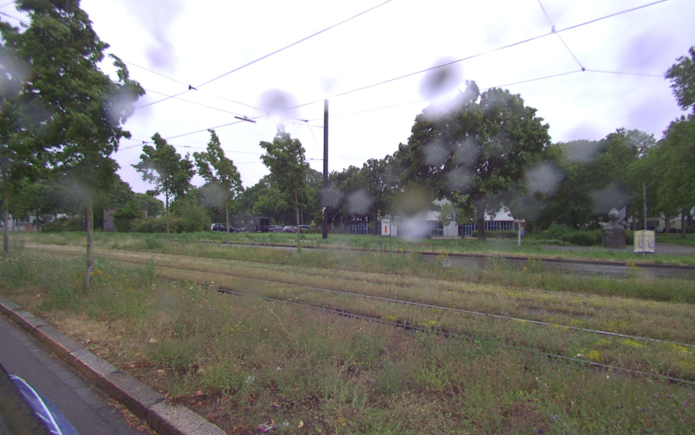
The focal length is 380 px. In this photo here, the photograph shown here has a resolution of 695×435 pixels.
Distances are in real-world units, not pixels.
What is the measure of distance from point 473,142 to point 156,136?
21.2 meters

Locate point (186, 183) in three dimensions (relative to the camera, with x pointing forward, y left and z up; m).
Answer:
(23.89, 10.14, 2.05)

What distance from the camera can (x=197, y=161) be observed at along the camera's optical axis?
67.5ft

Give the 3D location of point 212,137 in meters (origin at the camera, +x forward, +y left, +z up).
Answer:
(20.74, 7.34, 4.25)

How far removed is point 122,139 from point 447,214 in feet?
231

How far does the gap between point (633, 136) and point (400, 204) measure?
4981cm

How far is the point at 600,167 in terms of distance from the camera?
4569 cm

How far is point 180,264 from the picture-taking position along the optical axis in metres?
13.7

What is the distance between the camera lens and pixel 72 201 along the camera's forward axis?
173 feet

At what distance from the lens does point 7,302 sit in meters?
6.70

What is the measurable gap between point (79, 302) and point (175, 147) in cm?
2060

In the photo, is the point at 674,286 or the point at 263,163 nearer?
the point at 674,286

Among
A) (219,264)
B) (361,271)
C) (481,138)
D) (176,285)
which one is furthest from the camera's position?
(481,138)

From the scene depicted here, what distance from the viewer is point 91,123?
22.1 feet

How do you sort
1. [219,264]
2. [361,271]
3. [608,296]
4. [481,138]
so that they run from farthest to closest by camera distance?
[481,138]
[219,264]
[361,271]
[608,296]

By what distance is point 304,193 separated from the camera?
17.6 metres

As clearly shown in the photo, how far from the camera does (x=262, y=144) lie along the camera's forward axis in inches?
684

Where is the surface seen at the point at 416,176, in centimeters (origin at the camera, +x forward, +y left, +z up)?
(3362, -609, 352)

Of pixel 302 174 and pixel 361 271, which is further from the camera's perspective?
pixel 302 174

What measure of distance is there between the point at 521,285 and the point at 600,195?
4598cm

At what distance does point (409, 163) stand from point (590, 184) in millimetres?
25487

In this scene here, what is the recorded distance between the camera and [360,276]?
36.5 ft

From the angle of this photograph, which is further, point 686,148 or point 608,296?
point 686,148
